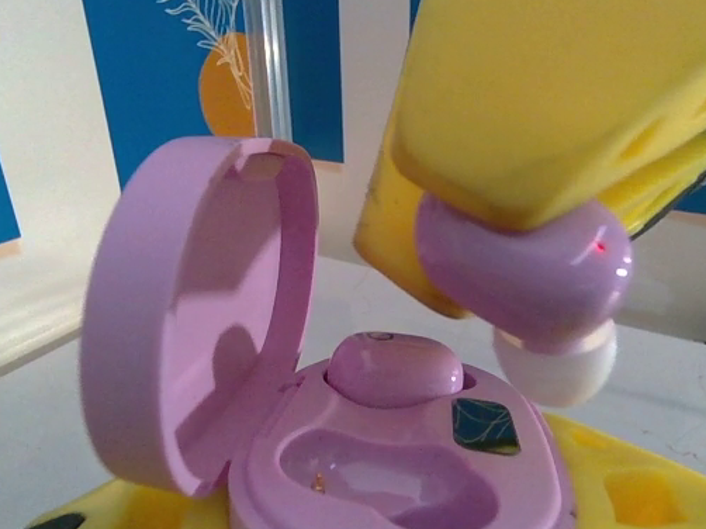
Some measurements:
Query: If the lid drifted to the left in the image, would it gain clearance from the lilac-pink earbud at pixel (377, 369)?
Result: yes
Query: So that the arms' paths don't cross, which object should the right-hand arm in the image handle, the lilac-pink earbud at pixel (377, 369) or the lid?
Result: the lilac-pink earbud
